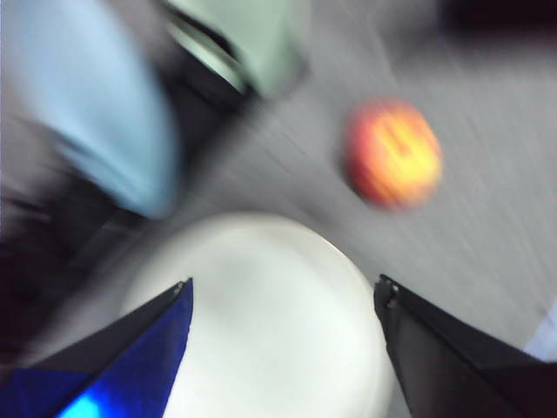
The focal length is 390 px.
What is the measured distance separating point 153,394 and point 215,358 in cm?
23.6

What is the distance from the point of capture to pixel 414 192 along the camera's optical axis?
0.332m

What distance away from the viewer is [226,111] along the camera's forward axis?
0.396m

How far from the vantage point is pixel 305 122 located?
1.300 feet

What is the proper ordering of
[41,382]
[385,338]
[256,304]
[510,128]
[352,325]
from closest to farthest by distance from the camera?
[41,382], [385,338], [352,325], [256,304], [510,128]

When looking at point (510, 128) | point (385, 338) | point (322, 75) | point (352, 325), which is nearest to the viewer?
point (385, 338)

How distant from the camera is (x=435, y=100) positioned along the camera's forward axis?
14.96 inches

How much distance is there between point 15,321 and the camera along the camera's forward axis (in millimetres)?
351

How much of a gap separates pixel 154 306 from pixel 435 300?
264mm

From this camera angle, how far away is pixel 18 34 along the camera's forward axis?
13.27 inches

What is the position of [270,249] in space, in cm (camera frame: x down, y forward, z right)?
(3.4, 34.0, -1.3)

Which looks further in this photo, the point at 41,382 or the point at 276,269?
the point at 276,269

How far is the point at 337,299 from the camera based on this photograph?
0.316 metres

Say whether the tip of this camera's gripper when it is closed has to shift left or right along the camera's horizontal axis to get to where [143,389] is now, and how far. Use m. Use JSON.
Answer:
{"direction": "left", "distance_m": 0.034}

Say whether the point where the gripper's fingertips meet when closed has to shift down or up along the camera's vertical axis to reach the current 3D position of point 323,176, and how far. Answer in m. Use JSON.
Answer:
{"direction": "up", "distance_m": 0.058}

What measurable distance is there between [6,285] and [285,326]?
26.1cm

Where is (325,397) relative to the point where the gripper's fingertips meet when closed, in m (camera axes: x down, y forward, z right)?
(0.113, 0.163, 0.030)

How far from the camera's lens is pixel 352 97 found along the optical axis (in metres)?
0.397

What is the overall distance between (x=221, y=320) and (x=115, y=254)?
12.9 centimetres

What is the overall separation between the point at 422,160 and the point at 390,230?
0.064 metres

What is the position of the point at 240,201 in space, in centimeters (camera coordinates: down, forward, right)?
(-0.8, 37.6, -4.2)

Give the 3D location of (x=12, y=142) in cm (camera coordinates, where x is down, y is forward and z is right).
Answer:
(-7.8, 45.8, -31.5)

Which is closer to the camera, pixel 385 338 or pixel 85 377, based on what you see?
pixel 85 377

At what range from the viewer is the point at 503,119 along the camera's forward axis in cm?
36.0

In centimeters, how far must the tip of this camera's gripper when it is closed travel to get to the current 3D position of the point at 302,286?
19.7

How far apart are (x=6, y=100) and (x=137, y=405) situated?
1.726ft

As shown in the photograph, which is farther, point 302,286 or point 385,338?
point 302,286
